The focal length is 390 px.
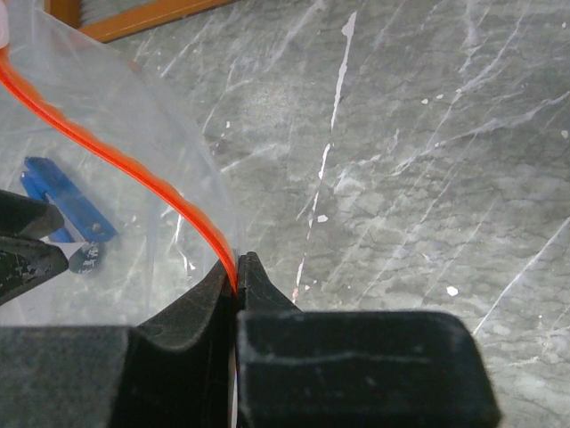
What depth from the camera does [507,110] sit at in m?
0.287

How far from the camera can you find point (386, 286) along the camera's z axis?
31.1 cm

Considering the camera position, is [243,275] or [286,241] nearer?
[243,275]

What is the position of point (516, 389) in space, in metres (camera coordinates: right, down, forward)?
(0.159, 0.121, 0.278)

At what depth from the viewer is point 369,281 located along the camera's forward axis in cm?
31.6

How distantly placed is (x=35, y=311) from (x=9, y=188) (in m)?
0.168

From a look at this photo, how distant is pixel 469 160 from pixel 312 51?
0.159 meters

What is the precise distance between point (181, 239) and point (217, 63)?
0.581 ft

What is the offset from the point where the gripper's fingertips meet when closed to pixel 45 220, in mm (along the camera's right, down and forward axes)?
(-104, -15, 38)

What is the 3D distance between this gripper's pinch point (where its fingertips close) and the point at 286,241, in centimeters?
19.4

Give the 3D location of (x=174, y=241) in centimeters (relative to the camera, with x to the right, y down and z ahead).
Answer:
(-11.3, 2.7, 38.3)

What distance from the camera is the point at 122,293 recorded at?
405 millimetres

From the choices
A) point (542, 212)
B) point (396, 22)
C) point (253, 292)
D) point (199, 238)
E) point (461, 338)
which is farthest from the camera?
point (199, 238)

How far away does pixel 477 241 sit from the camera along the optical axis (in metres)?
0.290

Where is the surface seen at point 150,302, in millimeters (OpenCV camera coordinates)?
(-139, 92, 391)

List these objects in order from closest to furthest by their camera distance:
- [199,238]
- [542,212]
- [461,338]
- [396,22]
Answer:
1. [461,338]
2. [542,212]
3. [396,22]
4. [199,238]

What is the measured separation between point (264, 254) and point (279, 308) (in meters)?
0.261

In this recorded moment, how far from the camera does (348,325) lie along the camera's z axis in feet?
0.111

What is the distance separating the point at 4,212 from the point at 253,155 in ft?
0.714

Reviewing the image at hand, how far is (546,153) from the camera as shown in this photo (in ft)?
0.913

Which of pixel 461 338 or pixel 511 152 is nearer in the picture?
pixel 461 338

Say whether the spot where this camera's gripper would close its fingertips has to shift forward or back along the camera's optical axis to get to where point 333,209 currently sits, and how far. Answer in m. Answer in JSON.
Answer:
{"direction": "forward", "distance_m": 0.180}

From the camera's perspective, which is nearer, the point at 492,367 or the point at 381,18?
the point at 492,367

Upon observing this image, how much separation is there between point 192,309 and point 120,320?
1.201 feet

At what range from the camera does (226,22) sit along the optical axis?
0.372 metres

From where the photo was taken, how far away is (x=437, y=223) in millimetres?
300

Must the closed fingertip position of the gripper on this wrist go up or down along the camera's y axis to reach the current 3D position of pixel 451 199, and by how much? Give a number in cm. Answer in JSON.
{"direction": "up", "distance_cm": 2.9}
